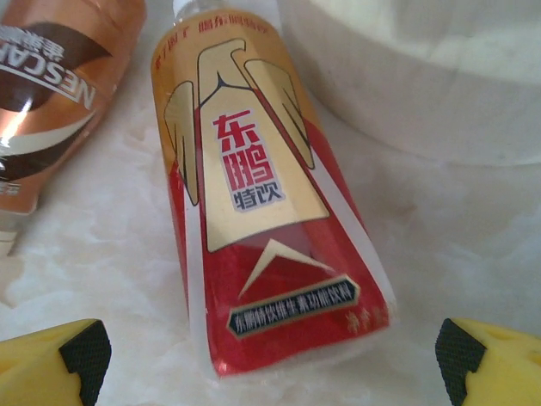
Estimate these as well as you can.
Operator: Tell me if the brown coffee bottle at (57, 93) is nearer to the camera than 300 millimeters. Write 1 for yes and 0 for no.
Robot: 1
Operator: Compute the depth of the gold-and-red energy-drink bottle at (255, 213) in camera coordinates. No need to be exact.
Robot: The z-distance from the camera to the gold-and-red energy-drink bottle at (255, 213) is 105 millimeters.
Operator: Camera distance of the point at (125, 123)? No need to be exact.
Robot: The point at (125, 123) appears at a camera distance of 202 millimeters.
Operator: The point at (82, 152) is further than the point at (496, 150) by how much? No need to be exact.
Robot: From the viewpoint, the point at (82, 152) is farther than the point at (496, 150) by approximately 47 millimeters.
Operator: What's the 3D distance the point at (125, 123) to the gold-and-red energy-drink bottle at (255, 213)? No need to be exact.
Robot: The gold-and-red energy-drink bottle at (255, 213) lies at a distance from the point at (125, 123) of about 137 millimeters.
